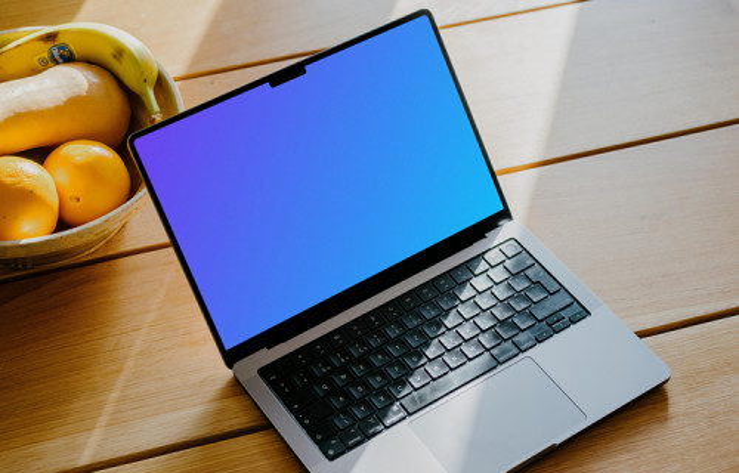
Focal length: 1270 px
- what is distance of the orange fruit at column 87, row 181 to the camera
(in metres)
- About 1.186 metres.
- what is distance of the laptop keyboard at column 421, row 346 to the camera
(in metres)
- About 1.154 metres.
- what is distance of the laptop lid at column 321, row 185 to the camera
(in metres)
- About 1.183 metres.
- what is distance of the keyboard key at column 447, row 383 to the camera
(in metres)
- About 1.130 metres.
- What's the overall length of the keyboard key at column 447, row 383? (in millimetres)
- About 91 millimetres.
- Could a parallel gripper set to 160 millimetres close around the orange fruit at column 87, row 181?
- Yes.
